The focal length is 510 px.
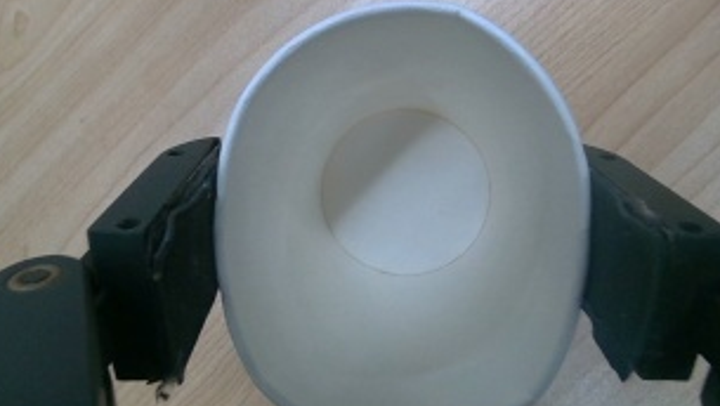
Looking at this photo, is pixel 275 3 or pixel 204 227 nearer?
pixel 204 227

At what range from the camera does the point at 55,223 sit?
0.191m

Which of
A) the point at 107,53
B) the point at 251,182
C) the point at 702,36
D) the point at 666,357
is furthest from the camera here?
the point at 107,53

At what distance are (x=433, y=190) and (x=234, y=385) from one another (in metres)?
0.111

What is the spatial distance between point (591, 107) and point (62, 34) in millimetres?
187

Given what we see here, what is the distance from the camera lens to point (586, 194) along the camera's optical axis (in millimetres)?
89

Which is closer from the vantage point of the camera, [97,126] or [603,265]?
[603,265]

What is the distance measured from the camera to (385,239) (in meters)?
0.127

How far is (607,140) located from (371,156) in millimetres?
84

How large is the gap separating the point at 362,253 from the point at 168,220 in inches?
2.39

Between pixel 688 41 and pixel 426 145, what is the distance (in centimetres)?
9.8

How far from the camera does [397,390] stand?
0.317 ft

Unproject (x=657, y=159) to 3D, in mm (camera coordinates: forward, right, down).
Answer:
(158, 92, -14)

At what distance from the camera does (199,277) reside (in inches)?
3.35

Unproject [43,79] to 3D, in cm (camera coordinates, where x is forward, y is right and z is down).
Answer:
(18.7, -11.8, -4.6)

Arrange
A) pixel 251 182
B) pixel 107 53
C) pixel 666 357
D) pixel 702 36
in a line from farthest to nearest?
pixel 107 53 > pixel 702 36 > pixel 251 182 > pixel 666 357

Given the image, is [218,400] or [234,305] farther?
[218,400]

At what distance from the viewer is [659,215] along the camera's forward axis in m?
0.073

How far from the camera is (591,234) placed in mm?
89

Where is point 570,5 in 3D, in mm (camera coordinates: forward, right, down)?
(158, 66, -62)

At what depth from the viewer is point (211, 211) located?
0.089 m

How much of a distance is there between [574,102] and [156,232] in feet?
0.443

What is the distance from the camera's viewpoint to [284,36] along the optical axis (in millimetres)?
173
